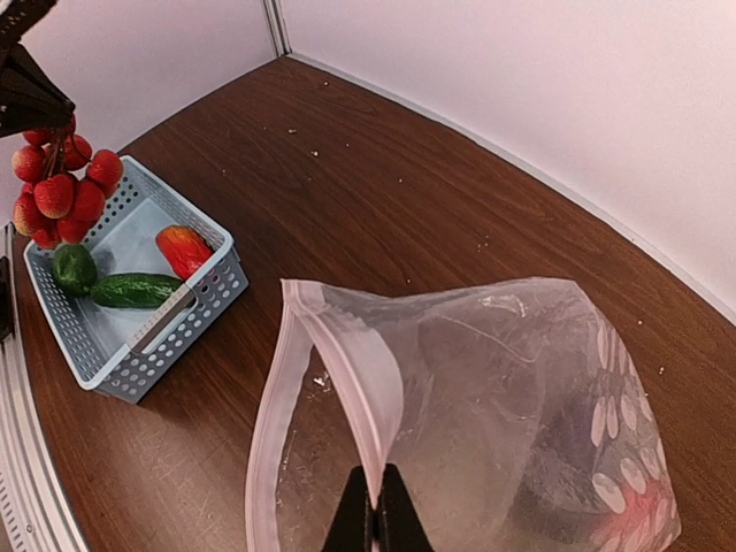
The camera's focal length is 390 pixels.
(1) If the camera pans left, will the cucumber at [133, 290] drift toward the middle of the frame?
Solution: Yes
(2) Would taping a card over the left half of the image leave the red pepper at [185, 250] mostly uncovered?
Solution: No
